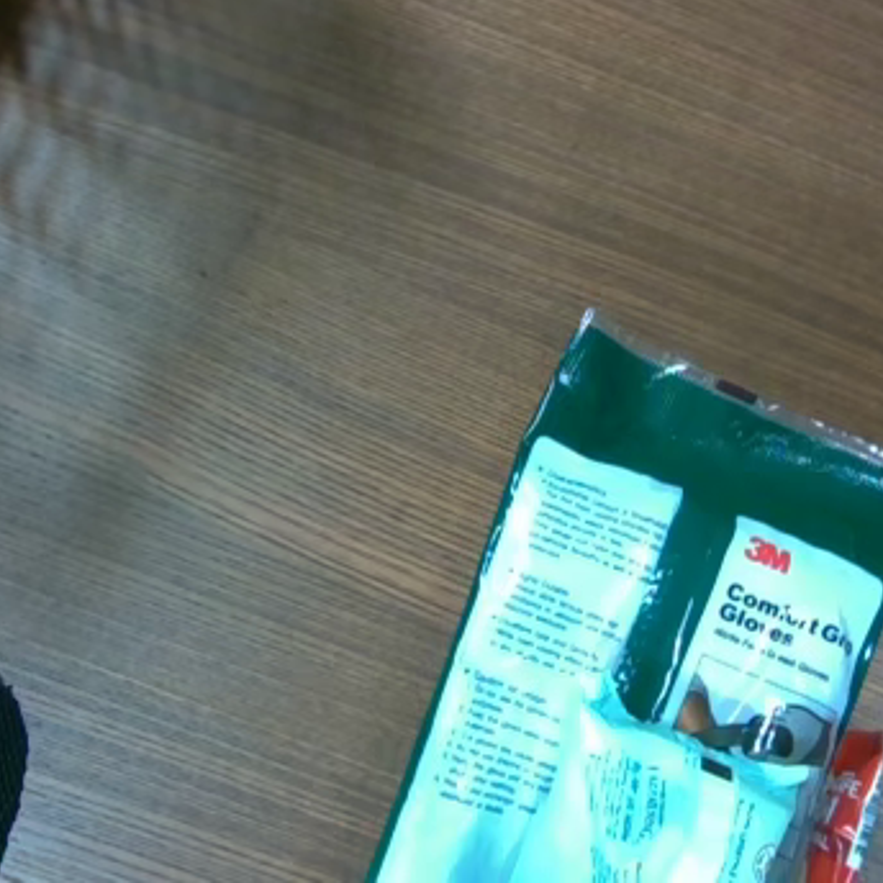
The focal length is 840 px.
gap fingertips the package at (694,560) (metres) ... 0.190
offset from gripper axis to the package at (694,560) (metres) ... 0.076 to the right, then 0.086 down
